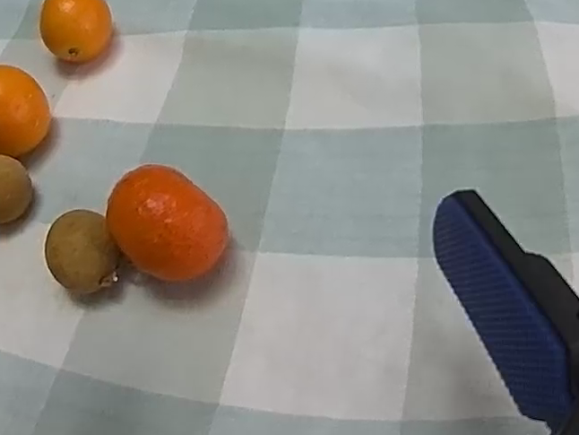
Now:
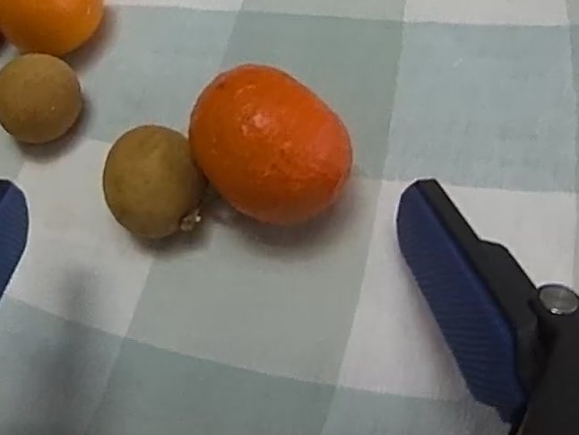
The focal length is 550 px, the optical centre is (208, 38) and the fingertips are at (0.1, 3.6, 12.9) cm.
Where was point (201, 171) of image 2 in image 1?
[115, 243]
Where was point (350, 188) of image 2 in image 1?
[232, 258]
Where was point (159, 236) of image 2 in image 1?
[87, 292]
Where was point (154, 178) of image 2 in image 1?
[80, 248]
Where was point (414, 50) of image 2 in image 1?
[288, 153]
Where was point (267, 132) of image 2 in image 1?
[155, 211]
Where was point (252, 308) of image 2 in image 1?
[156, 346]
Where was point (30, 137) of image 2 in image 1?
out of view
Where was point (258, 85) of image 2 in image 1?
[150, 179]
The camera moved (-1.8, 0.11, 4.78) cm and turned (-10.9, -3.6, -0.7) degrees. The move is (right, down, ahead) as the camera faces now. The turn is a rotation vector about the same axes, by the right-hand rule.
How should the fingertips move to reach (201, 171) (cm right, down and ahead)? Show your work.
Same point in image 1: (115, 243)
Lens distortion: too large to triangulate
Depth by eye ≈ 12.7 cm
Right of the camera = (x − centre x) × depth / focal length = (201 − 208) × 12.7 / 550 = -0.2 cm
Down from the camera = (y − centre y) × depth / focal length = (171 − 38) × 12.7 / 550 = 3.1 cm
Offset = (right, down, depth) − fingertips = (-0.2, 3.1, 12.7) − (0.1, 3.6, 12.9) = (-0.3, -0.5, -0.2) cm
Is that point where the fingertips would close? yes
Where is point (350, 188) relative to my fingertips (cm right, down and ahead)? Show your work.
Same point in image 1: (232, 258)
Lens distortion: too large to triangulate
Depth by eye ≈ 13.0 cm
Right of the camera ≈ 3.5 cm
Down from the camera ≈ 3.7 cm
Offset = (right, down, depth) − fingertips = (3.5, 3.7, 13.0) − (0.1, 3.6, 12.9) = (3.4, 0.1, 0.1) cm
Is that point where the fingertips would close? maybe
